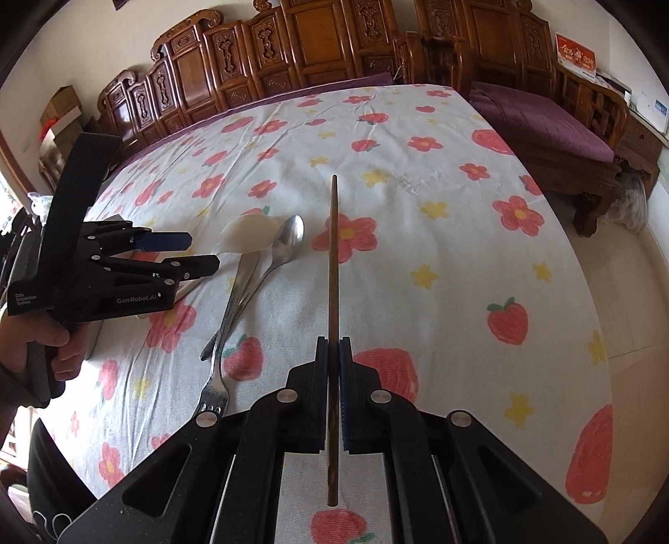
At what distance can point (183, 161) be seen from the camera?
0.43 metres

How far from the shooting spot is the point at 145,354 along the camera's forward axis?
0.629ft

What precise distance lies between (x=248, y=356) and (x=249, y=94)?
132.3cm

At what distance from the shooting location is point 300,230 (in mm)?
216

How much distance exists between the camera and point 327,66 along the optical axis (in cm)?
85.2

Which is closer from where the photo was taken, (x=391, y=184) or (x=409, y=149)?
(x=391, y=184)

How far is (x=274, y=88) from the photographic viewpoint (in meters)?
0.96

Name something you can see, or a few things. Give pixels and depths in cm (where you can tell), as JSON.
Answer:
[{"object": "purple-cushioned bench", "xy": [540, 121]}, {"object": "brown chopstick", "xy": [333, 251], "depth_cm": 15.9}, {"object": "ladle", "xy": [249, 237], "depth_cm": 21.8}, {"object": "fork", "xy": [215, 389], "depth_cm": 16.3}]

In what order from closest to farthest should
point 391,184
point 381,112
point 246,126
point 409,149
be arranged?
point 391,184
point 409,149
point 381,112
point 246,126

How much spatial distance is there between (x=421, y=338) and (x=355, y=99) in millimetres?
477

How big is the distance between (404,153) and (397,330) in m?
0.22

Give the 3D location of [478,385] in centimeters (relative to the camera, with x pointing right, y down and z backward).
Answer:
(9.0, 6.3, -13.1)

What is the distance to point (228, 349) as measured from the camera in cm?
18.0

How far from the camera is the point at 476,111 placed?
330 mm

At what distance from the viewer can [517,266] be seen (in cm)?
16.7

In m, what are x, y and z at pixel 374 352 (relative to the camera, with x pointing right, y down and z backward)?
(0.026, 0.045, -0.158)

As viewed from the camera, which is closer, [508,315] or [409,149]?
[508,315]

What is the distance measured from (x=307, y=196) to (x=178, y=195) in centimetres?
24.1
